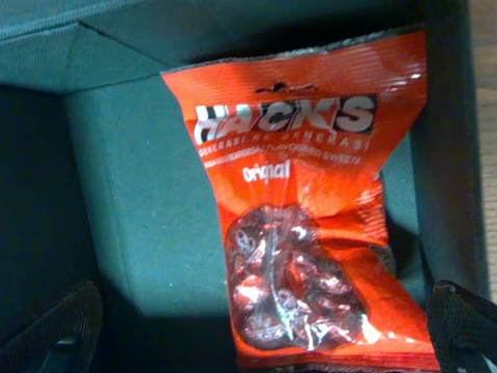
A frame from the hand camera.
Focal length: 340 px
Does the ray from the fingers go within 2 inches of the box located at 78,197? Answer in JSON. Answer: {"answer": false}
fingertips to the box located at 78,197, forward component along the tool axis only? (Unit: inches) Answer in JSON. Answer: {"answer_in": 4.3}
